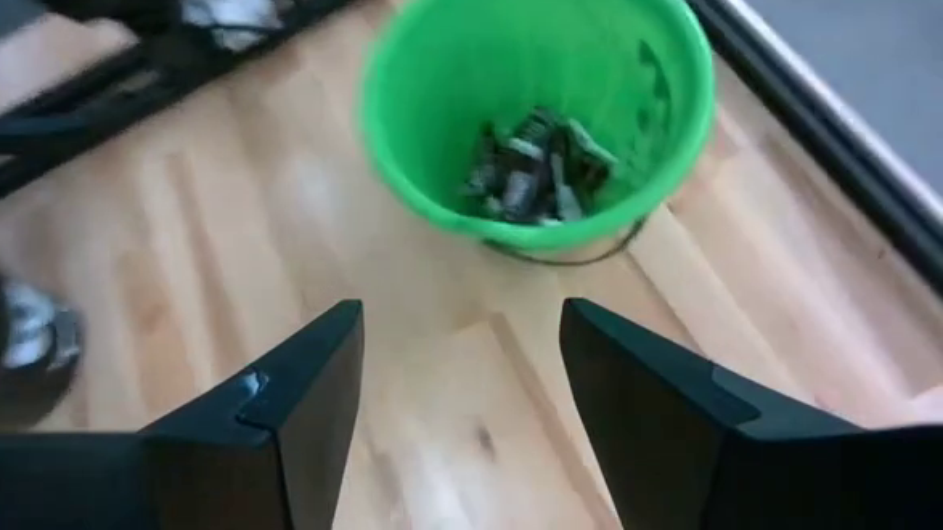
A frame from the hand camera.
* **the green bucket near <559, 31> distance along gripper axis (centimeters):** 24
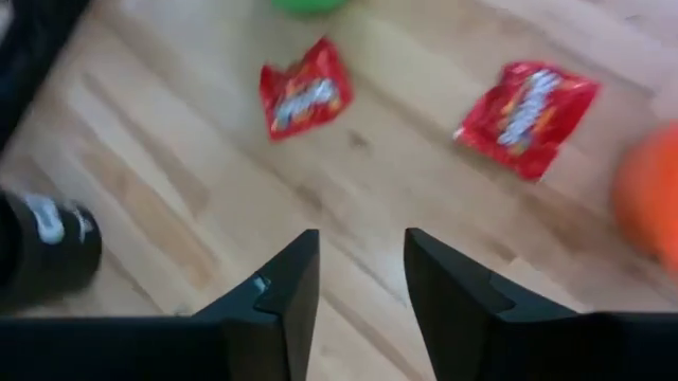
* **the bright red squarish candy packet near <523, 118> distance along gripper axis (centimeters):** 16
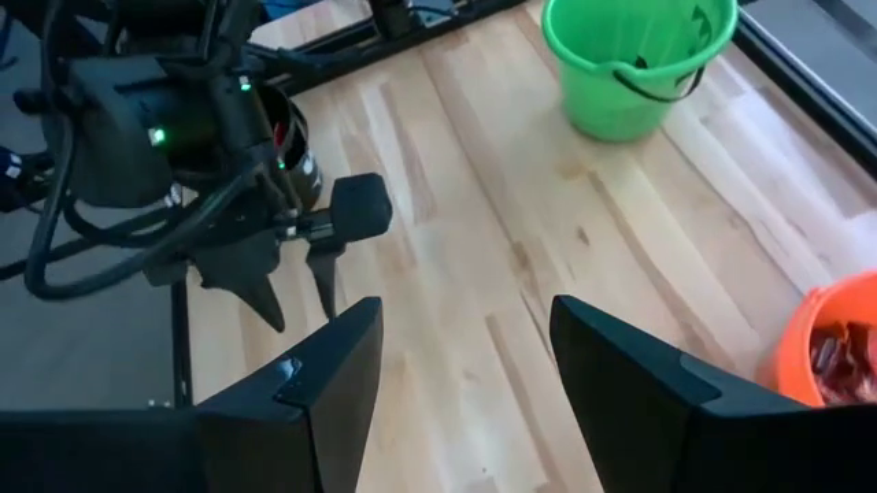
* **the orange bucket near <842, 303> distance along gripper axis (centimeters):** 18
